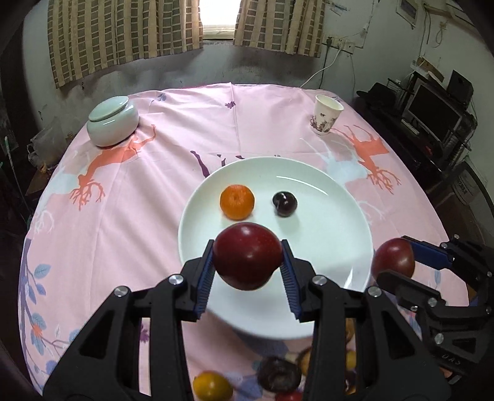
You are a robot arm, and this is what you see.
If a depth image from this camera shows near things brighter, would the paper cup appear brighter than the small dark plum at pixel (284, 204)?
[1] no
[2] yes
1
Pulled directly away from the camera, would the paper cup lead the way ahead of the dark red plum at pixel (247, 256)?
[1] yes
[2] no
1
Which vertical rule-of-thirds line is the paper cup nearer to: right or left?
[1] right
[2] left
1
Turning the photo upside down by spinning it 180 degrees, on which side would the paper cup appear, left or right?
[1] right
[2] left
2
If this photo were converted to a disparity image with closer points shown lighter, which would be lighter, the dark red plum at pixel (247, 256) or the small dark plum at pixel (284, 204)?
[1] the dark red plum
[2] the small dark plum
1
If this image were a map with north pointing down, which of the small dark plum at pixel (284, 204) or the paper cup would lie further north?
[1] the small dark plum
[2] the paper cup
1
